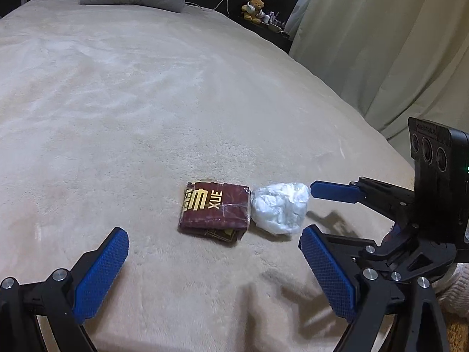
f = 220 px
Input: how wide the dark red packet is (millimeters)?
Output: 56
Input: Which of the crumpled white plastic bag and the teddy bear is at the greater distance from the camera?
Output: teddy bear
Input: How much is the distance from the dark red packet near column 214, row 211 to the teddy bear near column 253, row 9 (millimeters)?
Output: 2016
